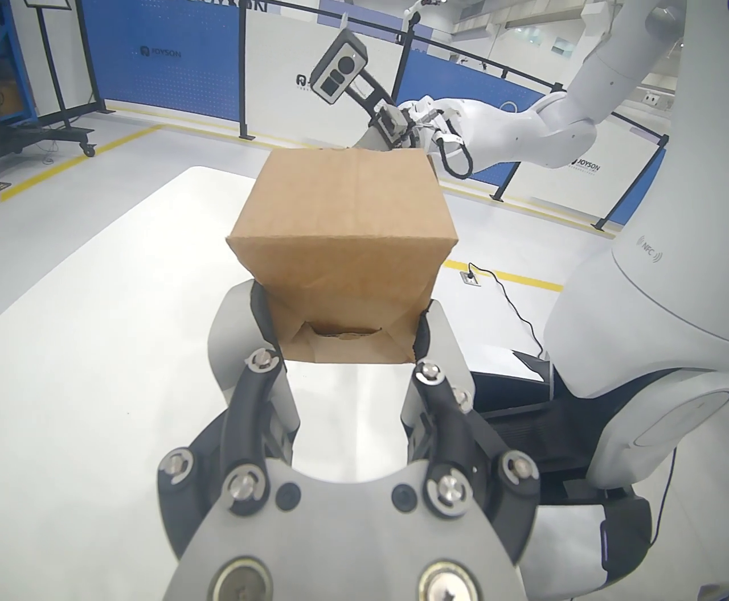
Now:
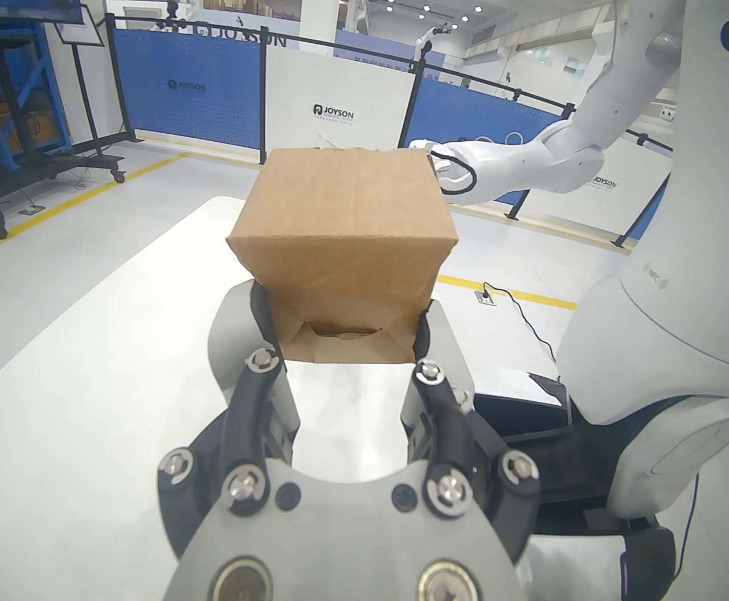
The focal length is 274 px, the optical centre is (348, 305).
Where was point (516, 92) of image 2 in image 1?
[504, 69]
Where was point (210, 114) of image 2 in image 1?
[185, 82]
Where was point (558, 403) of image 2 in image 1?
[540, 379]
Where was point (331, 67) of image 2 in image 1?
[315, 35]
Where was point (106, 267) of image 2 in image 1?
[77, 247]
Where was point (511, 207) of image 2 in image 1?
[496, 188]
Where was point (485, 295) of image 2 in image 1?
[470, 275]
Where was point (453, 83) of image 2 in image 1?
[442, 57]
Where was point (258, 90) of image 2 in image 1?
[237, 58]
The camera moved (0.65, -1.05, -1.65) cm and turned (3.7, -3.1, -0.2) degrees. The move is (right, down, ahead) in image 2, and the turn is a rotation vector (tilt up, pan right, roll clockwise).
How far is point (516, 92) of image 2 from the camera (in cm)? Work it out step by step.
In image 1: (504, 69)
Lens distortion: too large to triangulate
Depth ≈ 247.1 cm
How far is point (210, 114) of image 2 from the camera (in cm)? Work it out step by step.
In image 1: (185, 82)
Lens distortion: too large to triangulate
Depth ≈ 274.9 cm
